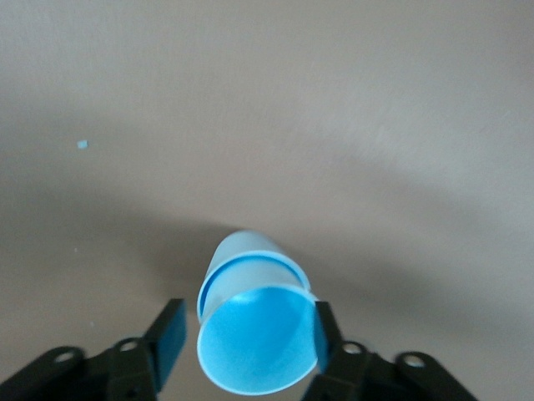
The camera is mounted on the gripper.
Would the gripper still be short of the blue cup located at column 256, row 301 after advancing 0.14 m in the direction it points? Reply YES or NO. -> NO
